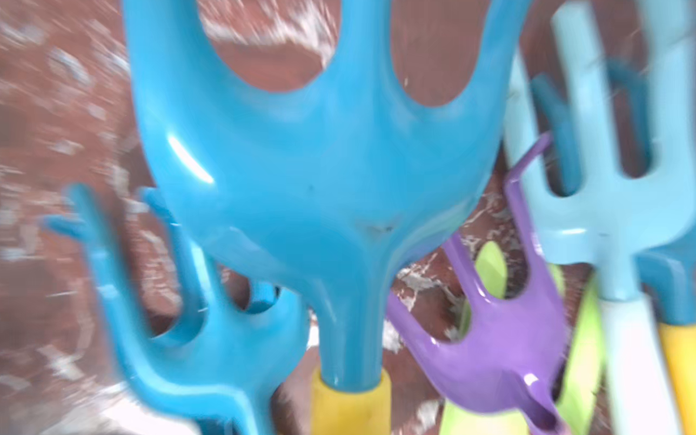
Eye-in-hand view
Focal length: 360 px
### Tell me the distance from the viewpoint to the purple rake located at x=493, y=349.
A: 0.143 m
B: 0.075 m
A

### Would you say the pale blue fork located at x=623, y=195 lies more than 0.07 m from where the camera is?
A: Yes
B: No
A

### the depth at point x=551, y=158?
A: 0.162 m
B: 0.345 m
A

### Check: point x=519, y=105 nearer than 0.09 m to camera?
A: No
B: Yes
A

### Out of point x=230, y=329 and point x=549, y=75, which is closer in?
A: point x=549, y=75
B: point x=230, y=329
B

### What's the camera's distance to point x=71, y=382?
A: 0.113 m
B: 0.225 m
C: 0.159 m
C

